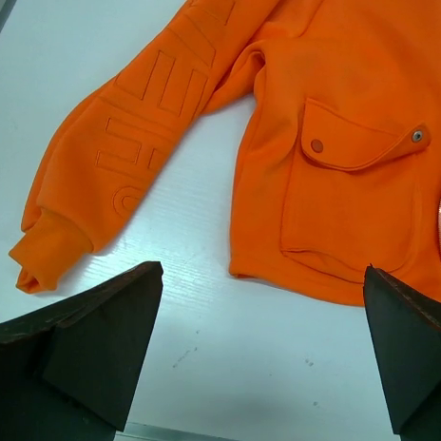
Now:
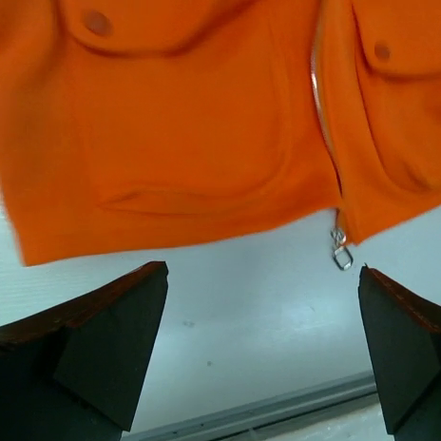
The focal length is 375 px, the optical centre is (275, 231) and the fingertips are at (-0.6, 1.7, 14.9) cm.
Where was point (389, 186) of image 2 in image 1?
out of view
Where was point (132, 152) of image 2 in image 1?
[311, 224]
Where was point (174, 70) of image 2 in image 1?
[351, 183]
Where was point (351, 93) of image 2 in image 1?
out of view
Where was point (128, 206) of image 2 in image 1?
[299, 258]
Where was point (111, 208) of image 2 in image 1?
[288, 256]
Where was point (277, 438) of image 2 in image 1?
out of view
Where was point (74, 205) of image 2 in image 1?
[267, 245]
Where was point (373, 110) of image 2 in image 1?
out of view
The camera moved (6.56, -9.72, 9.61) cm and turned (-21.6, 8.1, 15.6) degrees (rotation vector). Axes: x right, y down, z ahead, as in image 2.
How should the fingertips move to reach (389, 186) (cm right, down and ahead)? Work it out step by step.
In image 1: out of view, so can't triangulate
Depth by eye ~ 35.8 cm
Right of the camera = (x - centre x) * depth / focal length = (389 - 275) * 35.8 / 375 = 10.9 cm
Down from the camera = (y - centre y) * depth / focal length = (186 - 231) * 35.8 / 375 = -4.3 cm
Offset = (right, down, depth) - fingertips = (10.9, -4.3, 35.8) - (-0.6, 1.7, 14.9) = (11.5, -6.0, 20.9) cm
Between the fingers? no
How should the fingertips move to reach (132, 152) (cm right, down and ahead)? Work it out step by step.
In image 1: (311, 224)
Lens distortion: small
With the camera's turn undone = (311, 224) rotated by (21.6, -8.1, -15.6) degrees = (235, 73)
Parallax in x = 235 - 132 = 103 px
Pixels from centre = 235 - 275 = -40 px
Depth = (focal length * move right - pixels from centre * move ahead) / parallax = (375 * 6.56 - (-40) * 9.61) / 103 = (2460 - (-384.4)) / 103 = 2844.4 / 103 = 27.6 cm
Right of the camera = (x - centre x) * depth / focal length = (132 - 275) * 27.6 / 375 = -10.5 cm
Down from the camera = (y - centre y) * depth / focal length = (152 - 231) * 27.6 / 375 = -5.8 cm
Offset = (right, down, depth) - fingertips = (-10.5, -5.8, 27.6) - (-0.6, 1.7, 14.9) = (-9.9, -7.5, 12.7) cm
Between the fingers? no
